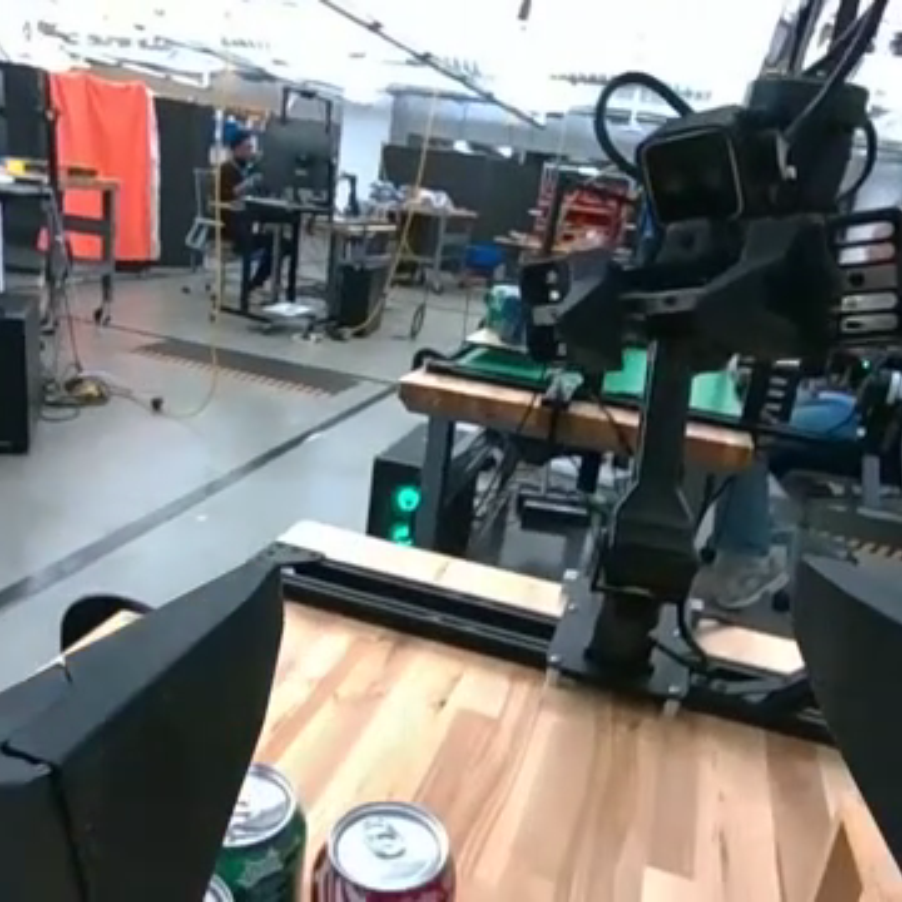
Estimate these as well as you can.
If this photo were printed as a transparency, would the silver lid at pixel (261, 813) appear on the left or right when viewed face-down? Answer: right
Which way should the gripper drift, left or right, to bump into the silver lid? Answer: left
